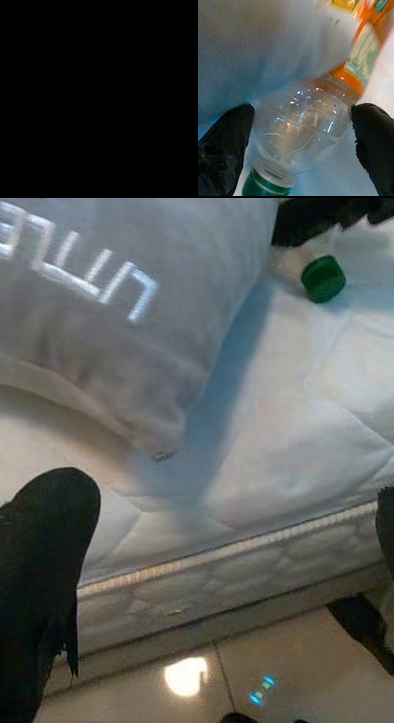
**Question:** the depth at the bottle at <307, 122>?
A: 0.04m
B: 0.06m
C: 0.02m
D: 0.10m
**Answer:** D: 0.10m

**Question:** How distant is the bottle at <307, 122> from the spot at pixel <330, 99>?
A: 0.02m
B: 0.06m
C: 0.11m
D: 0.03m
**Answer:** A: 0.02m

**Question:** Estimate how far the spot at pixel <246, 136> lies from the spot at pixel <301, 161> in the physical scene.
A: 0.03m
B: 0.04m
**Answer:** B: 0.04m

**Question:** How far back from the lens is the spot at pixel <314, 96>?
A: 0.39m
B: 0.19m
C: 0.10m
D: 0.77m
**Answer:** C: 0.10m

**Question:** dist the spot at pixel <331, 139> to the spot at pixel <257, 130>?
A: 0.05m
B: 0.03m
C: 0.10m
D: 0.07m
**Answer:** A: 0.05m

**Question:** At what distance from the camera does the spot at pixel <330, 99> appear?
A: 0.04m
B: 0.10m
**Answer:** B: 0.10m

